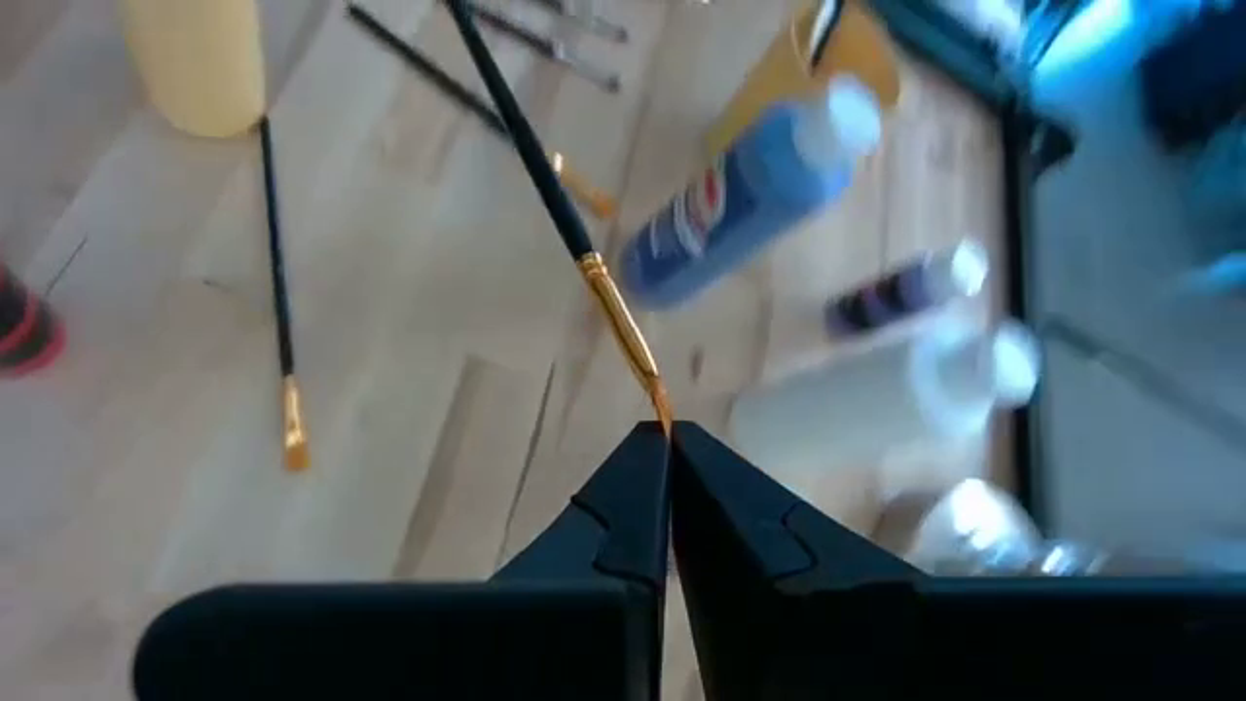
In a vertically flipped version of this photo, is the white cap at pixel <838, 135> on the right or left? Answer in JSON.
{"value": "right"}
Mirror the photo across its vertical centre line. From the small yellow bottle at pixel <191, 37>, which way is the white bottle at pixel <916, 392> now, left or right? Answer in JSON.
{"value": "left"}
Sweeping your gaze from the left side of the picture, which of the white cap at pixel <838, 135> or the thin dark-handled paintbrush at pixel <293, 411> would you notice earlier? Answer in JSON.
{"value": "the thin dark-handled paintbrush"}
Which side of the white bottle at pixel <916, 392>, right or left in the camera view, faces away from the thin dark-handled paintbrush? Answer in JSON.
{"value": "right"}
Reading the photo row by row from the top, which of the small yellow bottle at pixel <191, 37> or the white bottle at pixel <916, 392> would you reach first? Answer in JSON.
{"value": "the small yellow bottle"}
